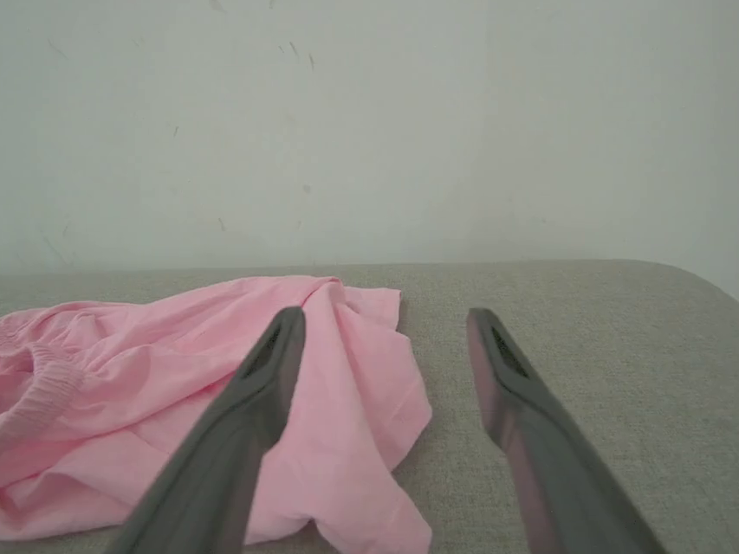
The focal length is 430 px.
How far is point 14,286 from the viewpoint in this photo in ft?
1.472

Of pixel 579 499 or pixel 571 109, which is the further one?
pixel 571 109

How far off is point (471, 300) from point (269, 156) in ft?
1.067

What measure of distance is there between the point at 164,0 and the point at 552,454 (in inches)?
22.44

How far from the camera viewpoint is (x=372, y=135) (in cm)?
52.3

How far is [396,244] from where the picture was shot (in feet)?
1.965

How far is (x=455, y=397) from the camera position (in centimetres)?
26.8

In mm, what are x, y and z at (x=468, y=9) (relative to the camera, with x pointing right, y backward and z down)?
(106, -446, -290)

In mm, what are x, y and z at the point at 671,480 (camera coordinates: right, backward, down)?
(155, -212, 105)

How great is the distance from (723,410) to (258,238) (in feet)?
1.747

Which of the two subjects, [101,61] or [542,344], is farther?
[101,61]

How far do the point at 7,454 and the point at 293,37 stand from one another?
45.0cm

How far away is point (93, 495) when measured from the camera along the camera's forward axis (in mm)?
201

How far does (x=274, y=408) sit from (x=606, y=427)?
0.757 feet

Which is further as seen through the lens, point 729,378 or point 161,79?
point 161,79

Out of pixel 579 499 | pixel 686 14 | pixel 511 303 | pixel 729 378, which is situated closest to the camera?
pixel 579 499

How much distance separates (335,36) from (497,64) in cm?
18.5

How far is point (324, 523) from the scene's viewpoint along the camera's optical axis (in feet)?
0.533

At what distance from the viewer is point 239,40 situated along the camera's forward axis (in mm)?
476

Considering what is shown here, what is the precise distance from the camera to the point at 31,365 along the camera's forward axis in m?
0.274

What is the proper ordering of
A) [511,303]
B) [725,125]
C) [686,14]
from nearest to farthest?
[511,303]
[686,14]
[725,125]

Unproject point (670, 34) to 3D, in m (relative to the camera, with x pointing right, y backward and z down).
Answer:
(0.334, -0.445, -0.271)

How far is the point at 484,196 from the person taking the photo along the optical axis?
1.826 feet
